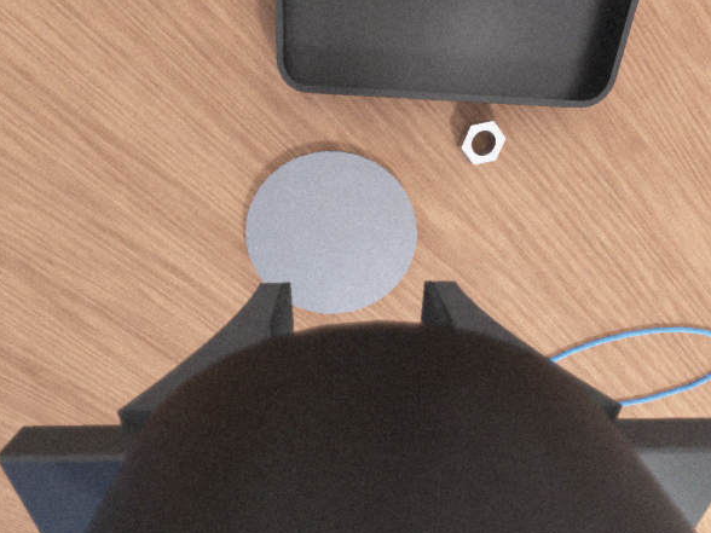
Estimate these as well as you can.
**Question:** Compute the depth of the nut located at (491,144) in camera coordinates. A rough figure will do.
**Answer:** 0.20 metres

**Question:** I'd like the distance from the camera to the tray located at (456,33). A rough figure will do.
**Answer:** 0.18 metres

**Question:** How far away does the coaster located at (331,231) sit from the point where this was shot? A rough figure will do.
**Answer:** 0.21 metres

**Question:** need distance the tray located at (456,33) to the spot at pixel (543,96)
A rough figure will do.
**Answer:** 0.05 metres

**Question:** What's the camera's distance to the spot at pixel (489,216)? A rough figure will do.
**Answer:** 0.22 metres

